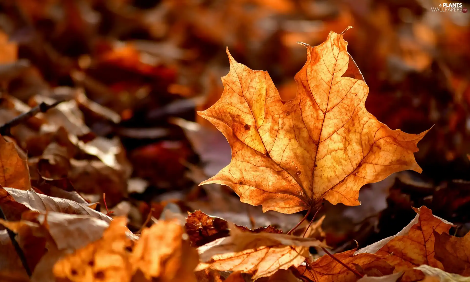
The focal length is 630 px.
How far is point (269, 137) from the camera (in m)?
0.280
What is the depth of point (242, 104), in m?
0.278
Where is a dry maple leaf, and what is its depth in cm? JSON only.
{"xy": [305, 134], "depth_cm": 28.0}
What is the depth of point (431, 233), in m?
0.268
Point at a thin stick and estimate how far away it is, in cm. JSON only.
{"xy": [342, 264], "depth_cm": 25.2}
